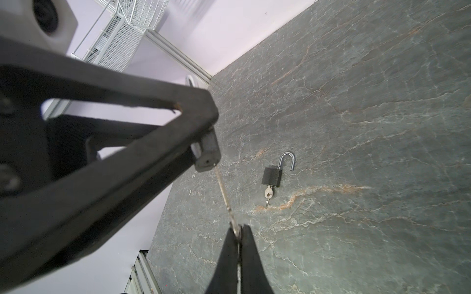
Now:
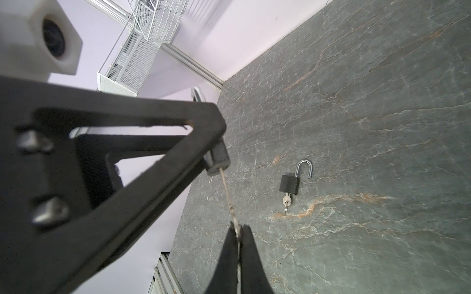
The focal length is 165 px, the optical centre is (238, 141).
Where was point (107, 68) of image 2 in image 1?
[85, 52]
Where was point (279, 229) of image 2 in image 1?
[260, 222]
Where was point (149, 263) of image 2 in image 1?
[126, 262]
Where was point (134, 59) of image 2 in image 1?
[115, 45]
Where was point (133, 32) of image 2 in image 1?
[116, 17]
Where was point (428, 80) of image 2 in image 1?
[406, 74]
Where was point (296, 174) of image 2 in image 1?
[279, 166]
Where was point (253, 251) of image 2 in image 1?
on the gripper
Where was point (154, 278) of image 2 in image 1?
[130, 278]
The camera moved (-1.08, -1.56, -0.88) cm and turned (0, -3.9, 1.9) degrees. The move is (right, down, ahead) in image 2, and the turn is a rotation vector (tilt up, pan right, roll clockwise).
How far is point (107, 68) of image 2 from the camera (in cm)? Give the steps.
Same point in image 1: (85, 52)
Lens distortion: small, but non-square pixels can throw off triangulation
Depth ≈ 57.6 cm
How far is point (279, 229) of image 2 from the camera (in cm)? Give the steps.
Same point in image 1: (260, 222)
Lens distortion: small, but non-square pixels can throw off triangulation
Depth ≈ 28.2 cm
